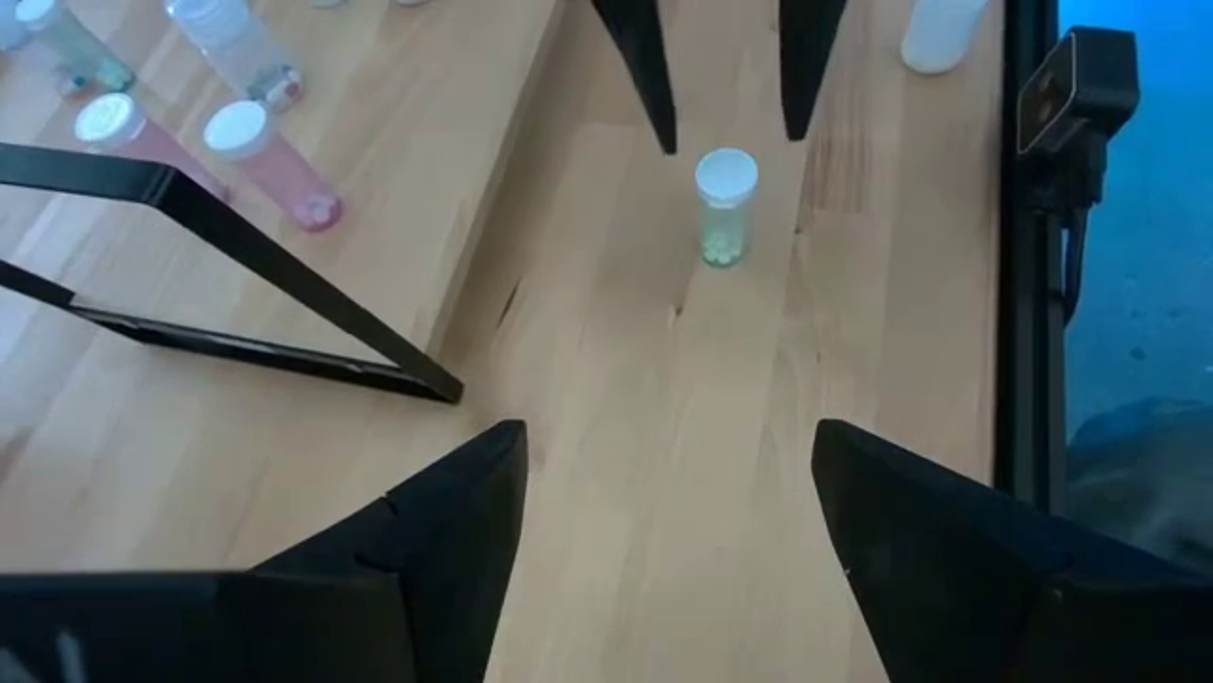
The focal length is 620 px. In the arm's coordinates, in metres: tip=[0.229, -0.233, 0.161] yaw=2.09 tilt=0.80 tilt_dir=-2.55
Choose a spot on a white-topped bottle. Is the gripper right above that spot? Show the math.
White-topped bottle: pixel (241, 139)
Where the gripper would land: (666, 565)
Gap right in the picture ≈ -0.167 m
Gap up in the picture ≈ 0.154 m
Picture right, in the arm's axes = (cos(yaw), sin(yaw)) = (cos(2.09), sin(2.09)) = (-0.496, 0.868)
Picture up, in the arm's axes = (-sin(yaw), cos(yaw)) = (-0.868, -0.496)
Move = gap right × picture right + gap up × picture up = -0.167 × (-0.496, 0.868) + 0.154 × (-0.868, -0.496) = (-0.051, -0.221) m
Goal = tip + move = (0.229, -0.233) + (-0.051, -0.221) = (0.178, -0.454) m
Distance to move = √((-0.051)² + (-0.221)²) = 0.227 m
Lined up (within 0.02 m)? 0.227 ≥ 0.02, so no
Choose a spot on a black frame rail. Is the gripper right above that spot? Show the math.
Black frame rail: pixel (82, 173)
Where the gripper would land: (666, 565)
Gap right in the picture ≈ -0.138 m
Gap up in the picture ≈ 0.071 m
Picture right, in the arm's axes = (cos(yaw), sin(yaw)) = (cos(2.09), sin(2.09)) = (-0.496, 0.868)
Picture up, in the arm's axes = (-sin(yaw), cos(yaw)) = (-0.868, -0.496)
Move = gap right × picture right + gap up × picture up = -0.138 × (-0.496, 0.868) + 0.071 × (-0.868, -0.496) = (0.007, -0.155) m
Goal = tip + move = (0.229, -0.233) + (0.007, -0.155) = (0.236, -0.388) m
Distance to move = √(0.007² + (-0.155)²) = 0.155 m
Lined up (within 0.02 m)? 0.155 ≥ 0.02, so no
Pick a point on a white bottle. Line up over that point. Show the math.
White bottle: pixel (933, 36)
Where the gripper would land: (666, 565)
Gap right in the picture ≈ 0.151 m
Gap up in the picture ≈ 0.259 m
Picture right, in the arm's axes = (cos(yaw), sin(yaw)) = (cos(2.09), sin(2.09)) = (-0.496, 0.868)
Picture up, in the arm's axes = (-sin(yaw), cos(yaw)) = (-0.868, -0.496)
Move = gap right × picture right + gap up × picture up = 0.151 × (-0.496, 0.868) + 0.259 × (-0.868, -0.496) = (-0.300, 0.003) m
Goal = tip + move = (0.229, -0.233) + (-0.300, 0.003) = (-0.071, -0.230) m
Distance to move = √((-0.300)² + 0.003²) = 0.300 m
Lined up already (within 0.02 m)? 0.300 ≥ 0.02, so no
